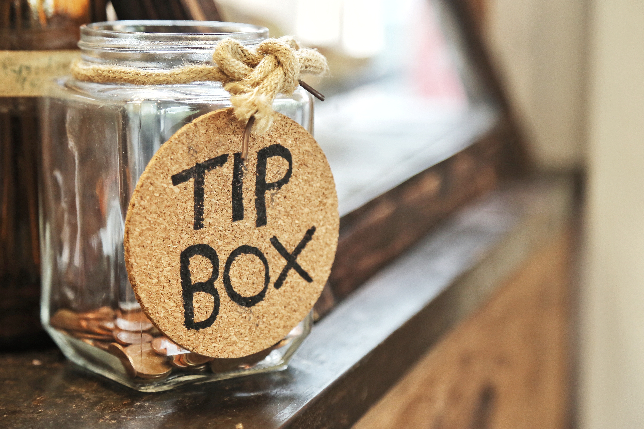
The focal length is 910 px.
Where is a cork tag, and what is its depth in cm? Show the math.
Pixel: (232, 235)
Opposite edges: (196, 351), (279, 114)
Span in pixels = √((279 − 196)² + (351 − 114)²) = 251 px
Real span ≈ 10.1 cm
Depth = focal length × real span / span in pixels = 910 × 10.1 / 251 = 36.6 cm
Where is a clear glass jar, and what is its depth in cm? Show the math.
Pixel: (105, 191)
Opposite edges: (118, 381), (138, 21)
Span in pixels = √((138 − 118)² + (381 − 21)²) = 361 px
Real span ≈ 15.1 cm
Depth = focal length × real span / span in pixels = 910 × 15.1 / 361 = 38.1 cm
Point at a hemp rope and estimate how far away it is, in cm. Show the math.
Pixel: (228, 71)
Opposite edges: (71, 74), (326, 71)
Span in pixels = √((326 − 71)² + (74 − 71)²) = 255 px
Real span ≈ 10.1 cm
Depth = focal length × real span / span in pixels = 910 × 10.1 / 255 = 36.0 cm
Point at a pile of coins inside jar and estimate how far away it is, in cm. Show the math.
Pixel: (146, 343)
Opposite edges: (49, 322), (287, 343)
Span in pixels = √((287 − 49)² + (343 − 322)²) = 239 px
Real span ≈ 9.8 cm
Depth = focal length × real span / span in pixels = 910 × 9.8 / 239 = 37.3 cm
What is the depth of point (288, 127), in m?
0.377
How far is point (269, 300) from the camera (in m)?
0.386
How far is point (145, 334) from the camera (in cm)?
37.3
